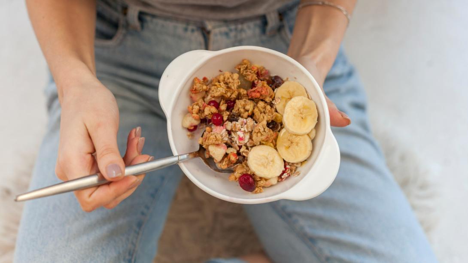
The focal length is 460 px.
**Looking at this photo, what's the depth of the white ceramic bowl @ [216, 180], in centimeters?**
41.1cm.

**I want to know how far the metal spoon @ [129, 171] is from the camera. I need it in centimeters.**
37.0cm.

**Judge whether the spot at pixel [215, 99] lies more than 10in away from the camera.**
Yes.

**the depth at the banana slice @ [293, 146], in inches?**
15.8in.

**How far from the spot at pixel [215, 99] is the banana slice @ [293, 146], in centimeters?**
8.3cm.

